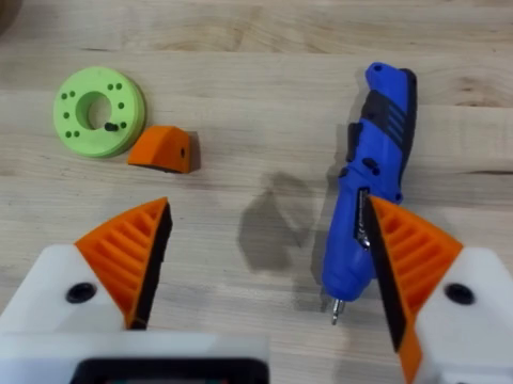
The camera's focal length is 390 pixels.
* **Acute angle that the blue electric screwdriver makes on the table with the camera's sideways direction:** 79°
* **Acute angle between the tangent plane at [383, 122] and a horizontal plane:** 4°
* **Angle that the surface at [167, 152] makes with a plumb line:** 1°
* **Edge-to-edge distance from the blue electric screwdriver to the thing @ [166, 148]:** 0.136 meters
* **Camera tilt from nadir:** 9°
